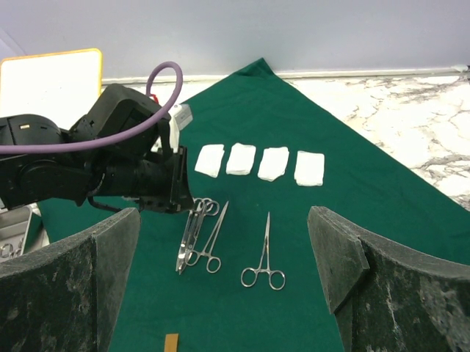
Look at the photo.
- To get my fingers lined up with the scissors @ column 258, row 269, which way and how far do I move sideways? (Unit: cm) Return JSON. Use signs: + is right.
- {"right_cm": 4.2}
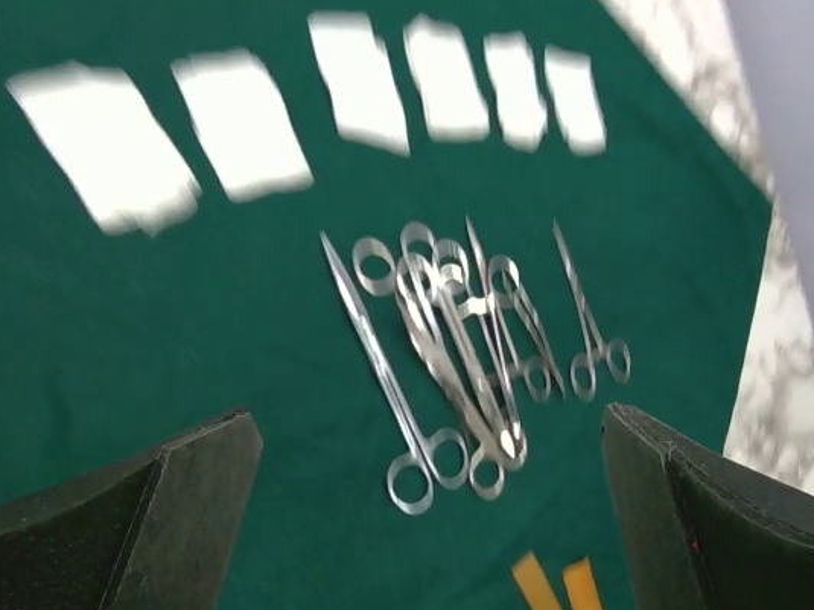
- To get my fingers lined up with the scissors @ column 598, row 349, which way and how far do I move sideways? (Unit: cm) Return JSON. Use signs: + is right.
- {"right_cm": 11.4}
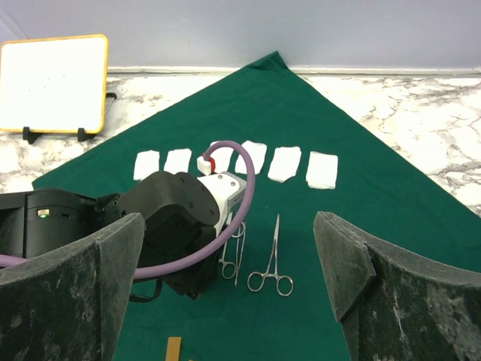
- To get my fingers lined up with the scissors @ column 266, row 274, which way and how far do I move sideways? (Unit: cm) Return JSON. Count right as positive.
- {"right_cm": 4.4}
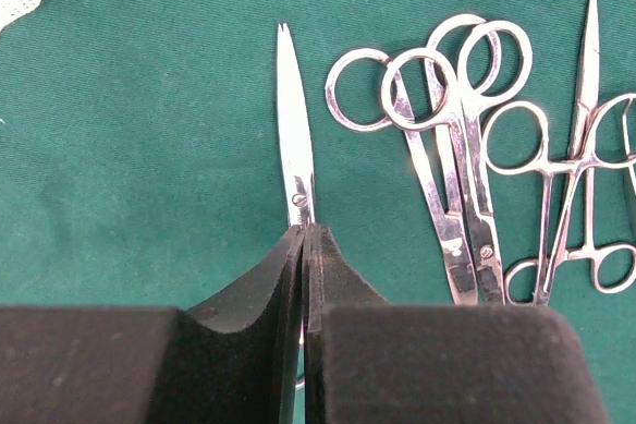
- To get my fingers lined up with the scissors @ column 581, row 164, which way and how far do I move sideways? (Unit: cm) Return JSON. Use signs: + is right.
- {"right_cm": 10.2}
